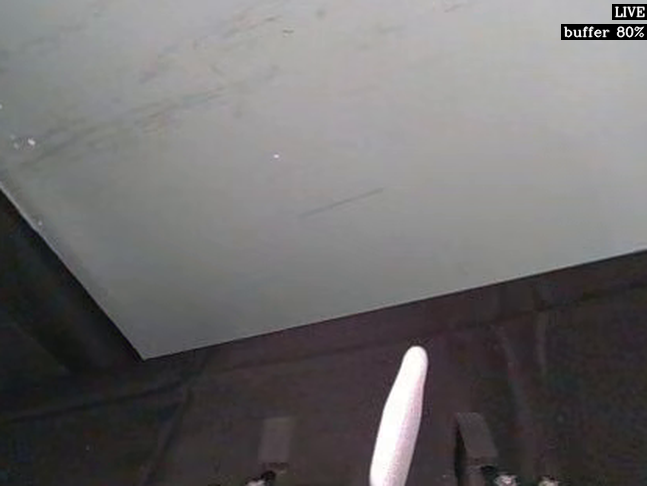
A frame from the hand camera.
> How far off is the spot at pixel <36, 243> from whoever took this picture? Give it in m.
0.903 m
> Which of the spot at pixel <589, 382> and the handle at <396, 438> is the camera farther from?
The spot at pixel <589, 382>
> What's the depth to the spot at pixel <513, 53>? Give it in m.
0.640 m
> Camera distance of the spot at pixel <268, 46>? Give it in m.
0.692 m
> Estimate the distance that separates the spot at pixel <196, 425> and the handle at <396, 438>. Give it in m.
0.342 m
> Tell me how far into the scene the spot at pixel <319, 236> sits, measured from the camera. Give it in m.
0.832 m
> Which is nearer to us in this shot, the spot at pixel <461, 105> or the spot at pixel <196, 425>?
The spot at pixel <196, 425>
